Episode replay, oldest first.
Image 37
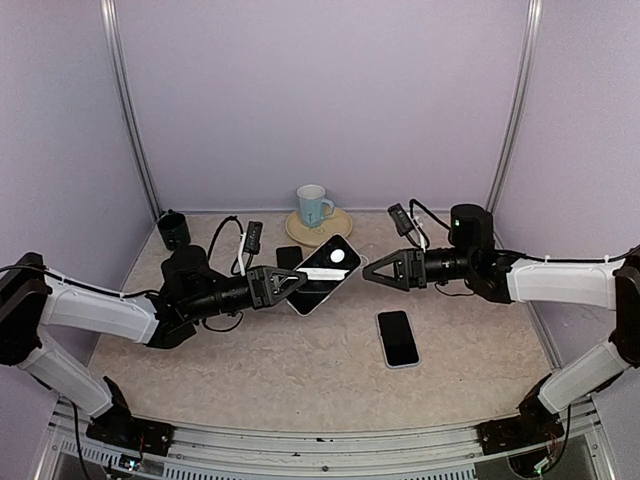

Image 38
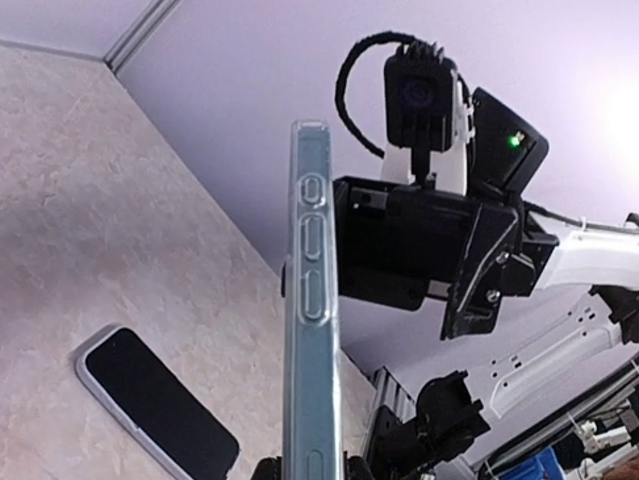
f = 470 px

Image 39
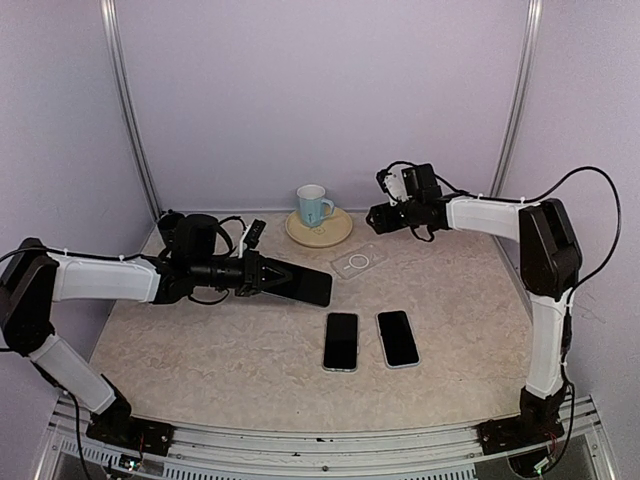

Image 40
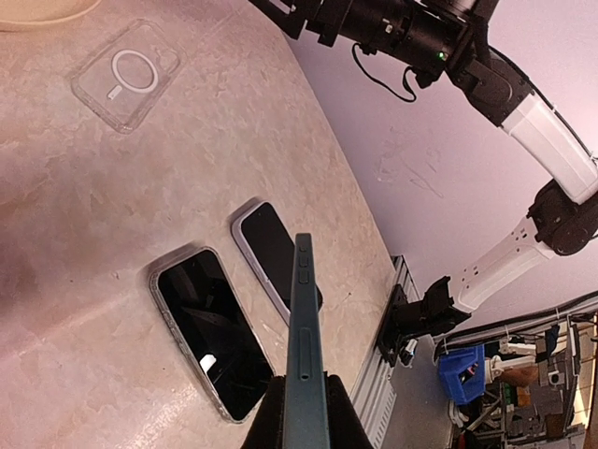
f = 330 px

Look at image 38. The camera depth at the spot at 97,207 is 17.9 in.
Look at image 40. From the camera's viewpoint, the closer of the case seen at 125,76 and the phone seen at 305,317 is the phone.
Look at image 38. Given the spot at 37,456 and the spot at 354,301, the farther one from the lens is the spot at 354,301.
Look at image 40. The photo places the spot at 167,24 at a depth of 13.2 in.
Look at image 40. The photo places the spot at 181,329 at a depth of 9.3 in.
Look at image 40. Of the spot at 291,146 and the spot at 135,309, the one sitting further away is the spot at 291,146.
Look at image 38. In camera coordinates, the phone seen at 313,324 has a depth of 3.4 in.
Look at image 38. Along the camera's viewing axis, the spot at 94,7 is 23.8 in out.
